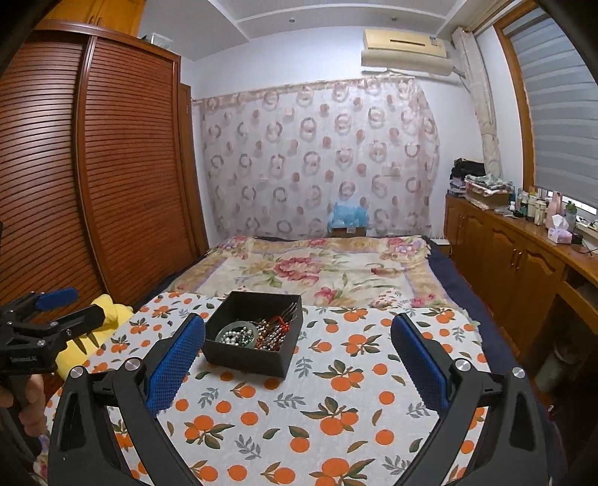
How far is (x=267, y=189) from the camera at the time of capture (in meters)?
2.20

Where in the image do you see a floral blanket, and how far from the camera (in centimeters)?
(318,268), 121.0 centimeters

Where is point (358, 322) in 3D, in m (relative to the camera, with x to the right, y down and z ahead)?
(0.104, 0.120, 0.374)

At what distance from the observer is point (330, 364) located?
0.30m

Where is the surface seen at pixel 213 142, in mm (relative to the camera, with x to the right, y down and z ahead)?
(-873, -1139, 2082)

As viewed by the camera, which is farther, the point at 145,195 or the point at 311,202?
the point at 311,202

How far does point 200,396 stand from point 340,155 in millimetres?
2105

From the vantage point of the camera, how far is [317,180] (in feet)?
6.86

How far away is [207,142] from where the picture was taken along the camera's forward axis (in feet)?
6.86

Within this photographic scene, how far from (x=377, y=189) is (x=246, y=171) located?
1.28 m

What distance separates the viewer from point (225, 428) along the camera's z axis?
20.8cm

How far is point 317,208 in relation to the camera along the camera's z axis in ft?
7.21

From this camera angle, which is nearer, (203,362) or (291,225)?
(203,362)

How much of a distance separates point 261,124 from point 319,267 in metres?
1.57

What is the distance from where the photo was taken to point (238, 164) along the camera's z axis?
2.14 m

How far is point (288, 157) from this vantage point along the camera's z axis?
2.05m

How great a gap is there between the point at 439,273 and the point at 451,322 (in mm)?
826

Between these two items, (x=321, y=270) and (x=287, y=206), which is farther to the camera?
(x=287, y=206)
